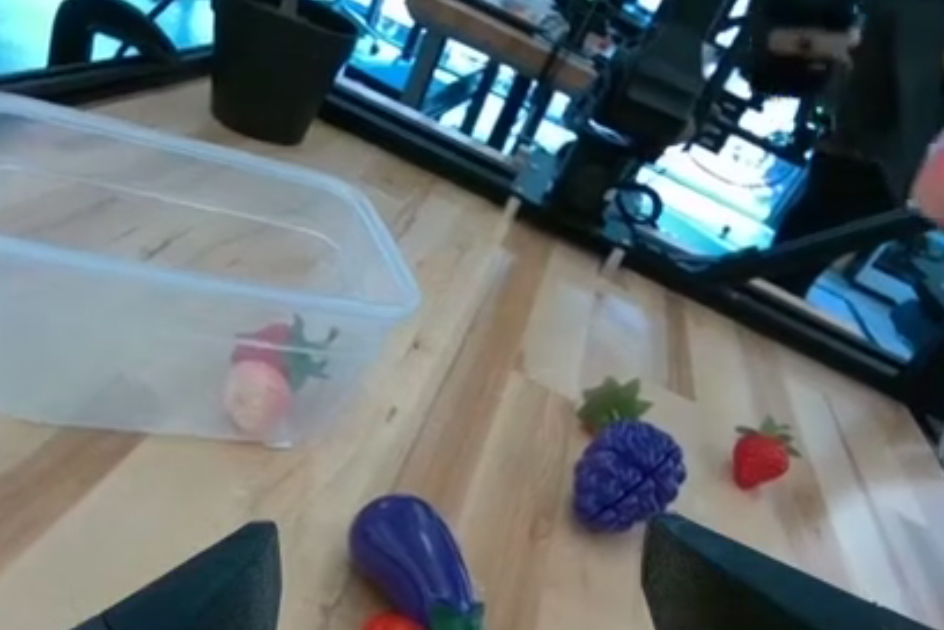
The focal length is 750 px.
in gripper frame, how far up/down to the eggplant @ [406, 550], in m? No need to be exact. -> 0.08 down
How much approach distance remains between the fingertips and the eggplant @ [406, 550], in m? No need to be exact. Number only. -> 0.14
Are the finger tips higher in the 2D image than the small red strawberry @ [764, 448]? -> no
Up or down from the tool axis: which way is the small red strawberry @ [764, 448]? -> down
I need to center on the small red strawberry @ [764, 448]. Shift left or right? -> right
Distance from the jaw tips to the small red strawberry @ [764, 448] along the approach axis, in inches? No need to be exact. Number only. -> 13
